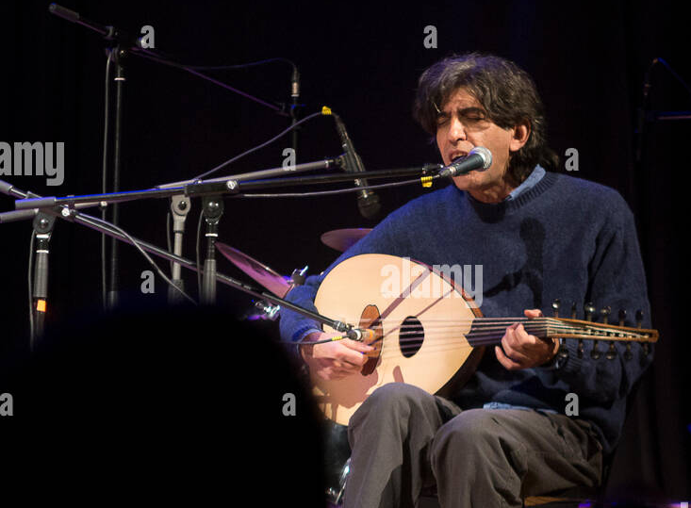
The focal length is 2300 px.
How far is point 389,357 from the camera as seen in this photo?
5.78m

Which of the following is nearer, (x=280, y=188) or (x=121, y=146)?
(x=280, y=188)

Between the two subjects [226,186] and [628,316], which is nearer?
[226,186]

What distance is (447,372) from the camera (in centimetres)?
562

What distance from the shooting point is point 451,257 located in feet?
20.1

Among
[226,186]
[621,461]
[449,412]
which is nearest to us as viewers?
[226,186]

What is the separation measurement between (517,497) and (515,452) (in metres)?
0.10

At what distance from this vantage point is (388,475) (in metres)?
5.12

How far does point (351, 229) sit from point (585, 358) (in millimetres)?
1406

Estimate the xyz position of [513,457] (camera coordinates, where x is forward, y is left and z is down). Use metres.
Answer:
(5.09, -0.37, 0.45)

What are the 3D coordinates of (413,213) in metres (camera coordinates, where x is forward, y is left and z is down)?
(6.31, -0.19, -0.11)

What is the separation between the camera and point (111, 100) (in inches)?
316

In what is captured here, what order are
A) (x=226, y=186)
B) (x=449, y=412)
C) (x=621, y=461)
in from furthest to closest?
(x=621, y=461) → (x=449, y=412) → (x=226, y=186)

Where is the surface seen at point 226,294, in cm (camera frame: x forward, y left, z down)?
(815, 42, 14)

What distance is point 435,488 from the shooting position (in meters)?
5.57

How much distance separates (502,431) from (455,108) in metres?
1.31

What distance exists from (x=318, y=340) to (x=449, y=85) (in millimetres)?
865

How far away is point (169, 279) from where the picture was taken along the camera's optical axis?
18.9 ft

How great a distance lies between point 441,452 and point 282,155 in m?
2.99

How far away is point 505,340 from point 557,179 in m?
0.97

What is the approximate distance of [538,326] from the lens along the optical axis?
5.24 m

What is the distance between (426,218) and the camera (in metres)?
6.28

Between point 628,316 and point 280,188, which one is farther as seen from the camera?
point 628,316
